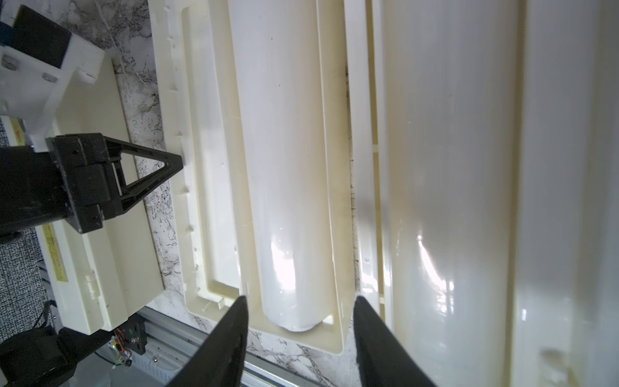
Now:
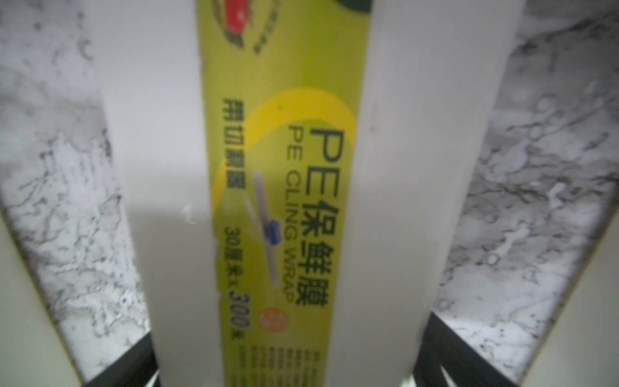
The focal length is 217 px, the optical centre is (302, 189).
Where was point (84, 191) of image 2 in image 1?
[147, 169]
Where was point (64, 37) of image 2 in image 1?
[143, 129]
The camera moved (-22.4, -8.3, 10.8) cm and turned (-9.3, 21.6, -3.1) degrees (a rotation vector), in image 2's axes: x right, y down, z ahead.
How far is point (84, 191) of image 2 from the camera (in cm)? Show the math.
In image 1: (147, 169)
Lens distortion: small
Without the rotation = (147, 169) rotated by (9.3, -21.6, 3.1) degrees = (-44, 96)
Disparity in x = -44 - 84 = -128 px
Pixels from centre = -44 - 302 = -346 px
Depth = (focal length × move right - pixels from centre × move ahead) / disparity = (217 × (-22.4) - (-346) × 10.8) / (-128) = (-4860.8 - (-3736.8)) / (-128) = -1124 / (-128) = 8.8 cm
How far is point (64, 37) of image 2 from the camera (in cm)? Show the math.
In image 1: (143, 129)
Lens distortion: small, but non-square pixels can throw off triangulation
Estimated depth ≈ 7.3 cm
